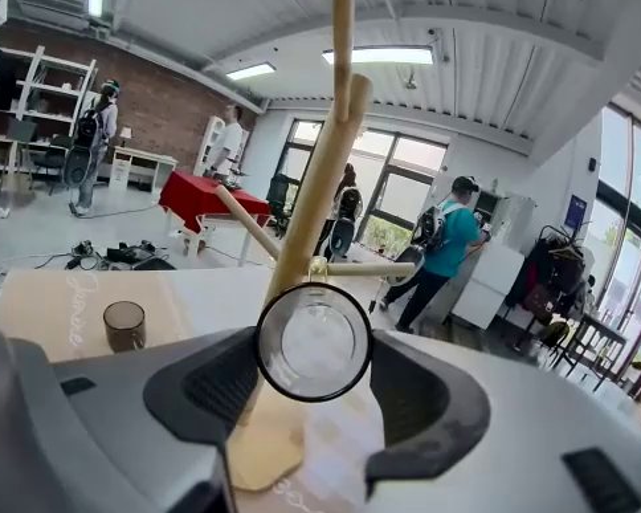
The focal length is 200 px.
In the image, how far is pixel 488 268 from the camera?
1.98 m

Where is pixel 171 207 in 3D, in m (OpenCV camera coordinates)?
(-1.231, -0.382, 1.392)

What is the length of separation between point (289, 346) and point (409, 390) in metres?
0.06

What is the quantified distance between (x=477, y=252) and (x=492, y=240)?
0.737ft

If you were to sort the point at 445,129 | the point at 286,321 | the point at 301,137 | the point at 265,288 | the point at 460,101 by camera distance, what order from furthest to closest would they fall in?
the point at 301,137, the point at 445,129, the point at 460,101, the point at 265,288, the point at 286,321

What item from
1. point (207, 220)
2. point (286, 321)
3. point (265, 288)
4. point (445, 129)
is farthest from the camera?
point (445, 129)

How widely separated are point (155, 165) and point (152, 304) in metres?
4.40

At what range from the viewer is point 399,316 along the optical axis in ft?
7.37

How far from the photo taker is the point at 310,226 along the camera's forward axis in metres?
0.12

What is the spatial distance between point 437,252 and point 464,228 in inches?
12.24

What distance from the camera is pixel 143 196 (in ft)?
8.89

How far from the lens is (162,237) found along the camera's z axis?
1.87 metres

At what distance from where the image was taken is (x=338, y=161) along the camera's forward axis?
0.10m

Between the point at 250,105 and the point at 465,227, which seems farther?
the point at 250,105

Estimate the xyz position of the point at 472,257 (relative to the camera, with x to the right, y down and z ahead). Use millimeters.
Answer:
(1840, 50, 2110)

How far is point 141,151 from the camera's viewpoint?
2680 millimetres

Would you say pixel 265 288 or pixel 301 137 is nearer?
pixel 265 288

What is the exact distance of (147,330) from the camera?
0.24 metres

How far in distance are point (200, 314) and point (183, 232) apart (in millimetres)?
2403

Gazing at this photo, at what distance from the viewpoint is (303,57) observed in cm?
210.7

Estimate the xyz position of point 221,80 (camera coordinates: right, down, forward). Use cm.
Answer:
(-213.1, -372.2, 307.5)

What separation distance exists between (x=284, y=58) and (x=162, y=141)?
2937 mm
